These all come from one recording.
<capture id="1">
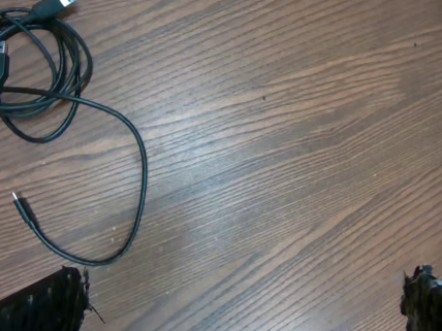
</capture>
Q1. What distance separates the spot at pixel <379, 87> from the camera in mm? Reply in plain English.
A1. Depth: 388 mm.

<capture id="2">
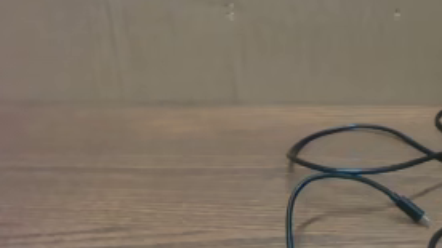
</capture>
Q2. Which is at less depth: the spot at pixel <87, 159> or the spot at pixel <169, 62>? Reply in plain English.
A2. Pretty sure it's the spot at pixel <87, 159>.

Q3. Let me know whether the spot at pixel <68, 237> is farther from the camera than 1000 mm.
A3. no

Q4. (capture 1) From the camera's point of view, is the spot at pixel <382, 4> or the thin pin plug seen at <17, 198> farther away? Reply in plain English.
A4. Probably the spot at pixel <382, 4>.

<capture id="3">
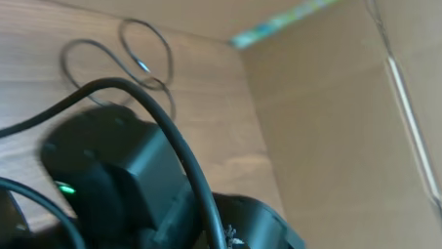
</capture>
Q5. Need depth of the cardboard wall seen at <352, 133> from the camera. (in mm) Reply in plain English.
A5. Looks like 909 mm.

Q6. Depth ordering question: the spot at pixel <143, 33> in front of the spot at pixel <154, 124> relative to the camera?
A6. no

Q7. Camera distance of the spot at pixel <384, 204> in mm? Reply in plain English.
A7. 867 mm, roughly.

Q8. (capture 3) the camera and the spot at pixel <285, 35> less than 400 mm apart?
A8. no

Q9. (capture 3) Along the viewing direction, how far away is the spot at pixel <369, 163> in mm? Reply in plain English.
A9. Approximately 886 mm.

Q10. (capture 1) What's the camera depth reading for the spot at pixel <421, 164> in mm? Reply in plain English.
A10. Somewhere near 385 mm.

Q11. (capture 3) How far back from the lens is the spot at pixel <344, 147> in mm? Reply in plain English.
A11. It's about 925 mm away.

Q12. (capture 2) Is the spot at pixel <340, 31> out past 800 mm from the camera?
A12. no

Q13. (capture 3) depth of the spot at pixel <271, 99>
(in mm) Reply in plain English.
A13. Roughly 1058 mm.

